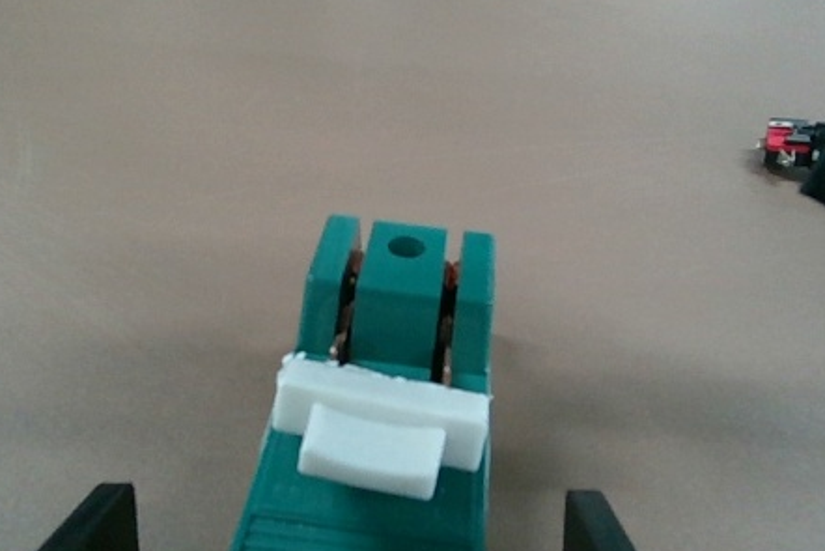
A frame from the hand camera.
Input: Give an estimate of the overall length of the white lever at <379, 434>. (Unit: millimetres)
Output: 23 millimetres
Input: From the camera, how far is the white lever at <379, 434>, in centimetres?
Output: 12.2 centimetres
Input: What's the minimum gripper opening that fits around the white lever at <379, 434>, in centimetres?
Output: 1.1 centimetres
